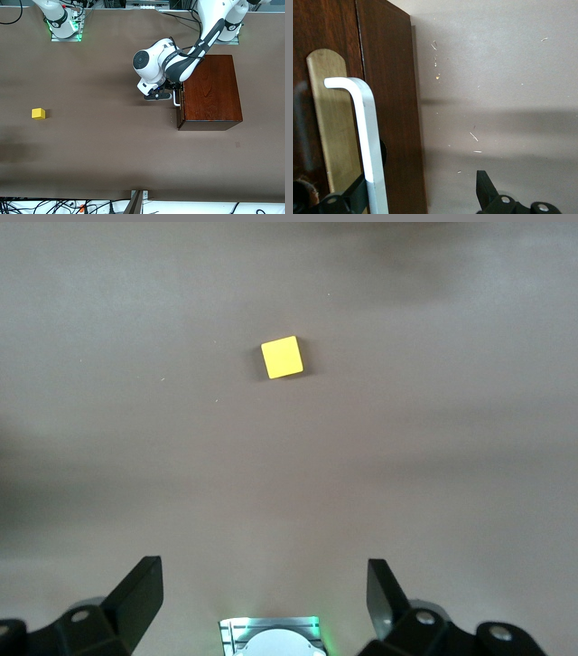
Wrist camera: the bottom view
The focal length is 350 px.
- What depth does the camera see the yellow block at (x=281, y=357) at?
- approx. 490 millimetres
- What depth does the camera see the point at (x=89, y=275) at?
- approx. 508 millimetres
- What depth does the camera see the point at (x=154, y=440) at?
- approx. 579 millimetres
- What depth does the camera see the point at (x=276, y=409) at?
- approx. 559 millimetres
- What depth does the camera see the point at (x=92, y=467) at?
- approx. 596 millimetres
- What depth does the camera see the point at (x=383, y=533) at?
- approx. 620 millimetres
